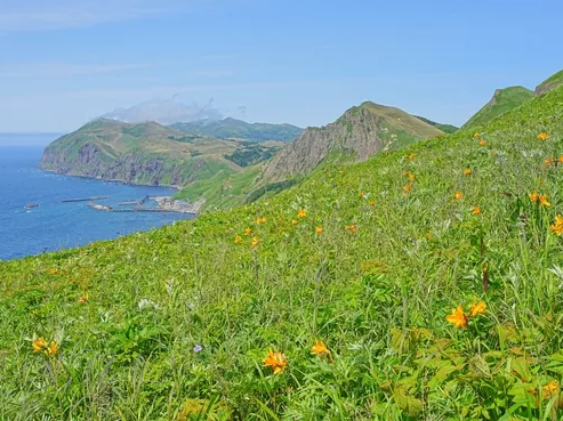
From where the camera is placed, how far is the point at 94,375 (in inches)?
154

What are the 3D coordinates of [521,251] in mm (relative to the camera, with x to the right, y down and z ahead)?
(2257, 387, 4625)

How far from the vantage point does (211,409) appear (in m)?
3.57

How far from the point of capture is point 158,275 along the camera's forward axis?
9.22 m

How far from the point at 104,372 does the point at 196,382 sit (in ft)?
2.53

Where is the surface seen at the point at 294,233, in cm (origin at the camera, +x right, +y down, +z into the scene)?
(27, 50, 1057)

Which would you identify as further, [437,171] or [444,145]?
[444,145]

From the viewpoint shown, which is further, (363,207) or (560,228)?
(363,207)

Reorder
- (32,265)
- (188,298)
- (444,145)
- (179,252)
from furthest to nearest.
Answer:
(444,145)
(32,265)
(179,252)
(188,298)

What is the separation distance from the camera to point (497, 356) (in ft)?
10.8

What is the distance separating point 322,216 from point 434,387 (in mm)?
7995

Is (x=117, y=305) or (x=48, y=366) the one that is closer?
(x=48, y=366)

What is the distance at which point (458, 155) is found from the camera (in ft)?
43.8

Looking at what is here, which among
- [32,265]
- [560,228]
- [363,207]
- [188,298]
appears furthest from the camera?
[32,265]

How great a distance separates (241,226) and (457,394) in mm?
10995

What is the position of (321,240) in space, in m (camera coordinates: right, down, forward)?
(0.65, 0.49, 7.96)

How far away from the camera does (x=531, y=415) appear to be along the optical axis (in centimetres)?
272

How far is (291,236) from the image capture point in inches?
405

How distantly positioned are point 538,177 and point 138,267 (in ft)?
25.7

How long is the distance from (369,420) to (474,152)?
11.4 m

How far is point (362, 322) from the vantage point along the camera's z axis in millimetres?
4448

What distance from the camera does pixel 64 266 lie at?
44.4 feet

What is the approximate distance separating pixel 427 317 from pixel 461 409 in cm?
121
